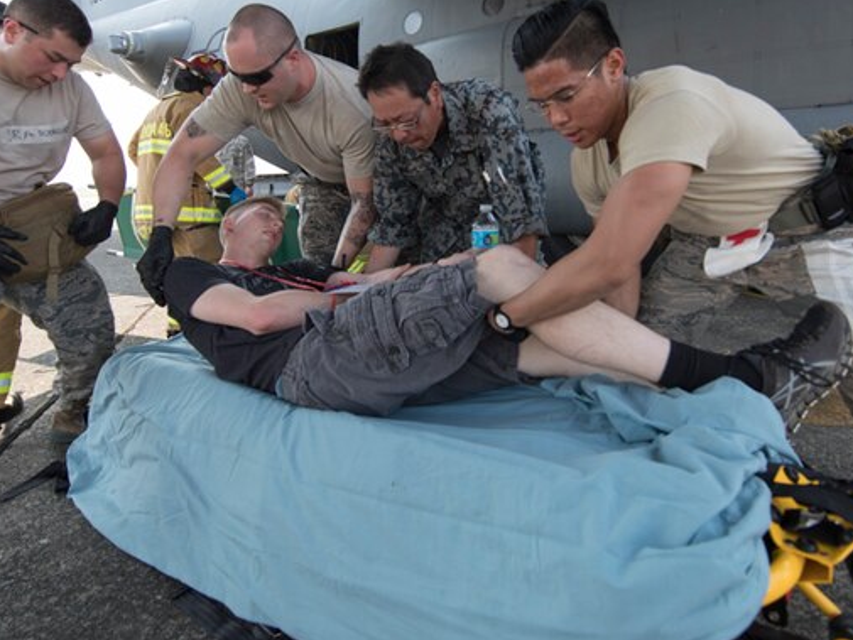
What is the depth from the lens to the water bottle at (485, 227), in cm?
279.9
